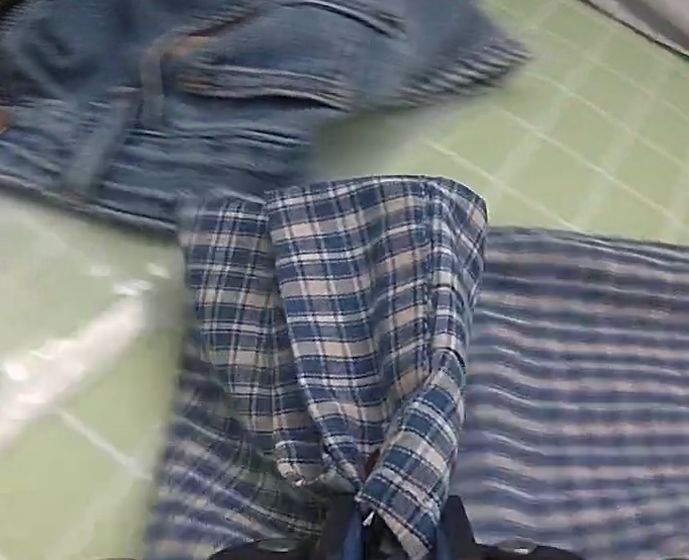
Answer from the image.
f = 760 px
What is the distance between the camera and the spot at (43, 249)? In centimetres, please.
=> 25.2 centimetres
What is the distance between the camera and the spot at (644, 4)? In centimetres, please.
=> 43.6 centimetres
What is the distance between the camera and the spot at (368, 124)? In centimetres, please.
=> 32.4 centimetres
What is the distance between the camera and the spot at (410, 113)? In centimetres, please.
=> 33.5 centimetres
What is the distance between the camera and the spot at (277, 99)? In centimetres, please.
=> 26.9 centimetres
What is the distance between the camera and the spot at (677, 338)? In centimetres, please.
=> 27.7 centimetres
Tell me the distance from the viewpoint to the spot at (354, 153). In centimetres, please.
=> 31.2 centimetres
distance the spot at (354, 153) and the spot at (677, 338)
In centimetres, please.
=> 15.2 centimetres
